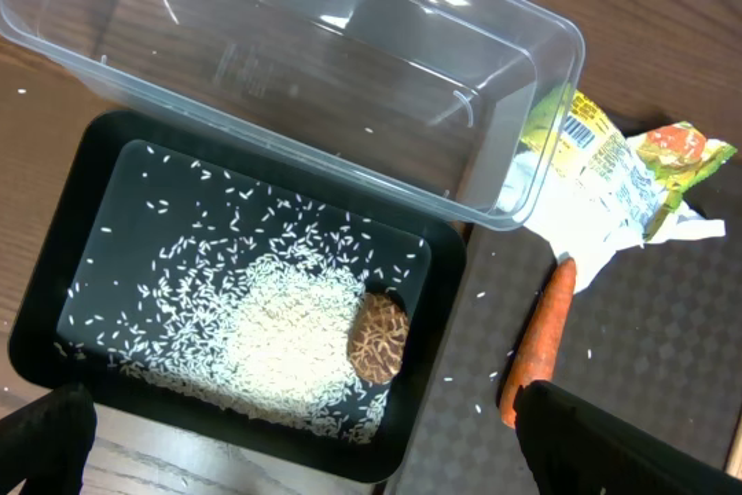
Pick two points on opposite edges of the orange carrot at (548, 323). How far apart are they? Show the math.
Real span: about 13.8 cm
Edge pixels: (511, 427), (572, 259)
Span in pixels = sqrt((572 - 511)^2 + (427 - 259)^2) = 179 px
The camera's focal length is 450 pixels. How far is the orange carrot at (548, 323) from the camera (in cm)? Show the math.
Depth = focal length * real span / span in pixels = 450 * 13.8 / 179 = 34.7 cm
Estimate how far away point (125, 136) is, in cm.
32.0
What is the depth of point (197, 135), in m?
0.313
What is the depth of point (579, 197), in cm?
33.3
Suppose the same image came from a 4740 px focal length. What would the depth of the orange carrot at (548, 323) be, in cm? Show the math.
Depth = focal length * real span / span in pixels = 4740 * 13.8 / 179 = 365.4 cm
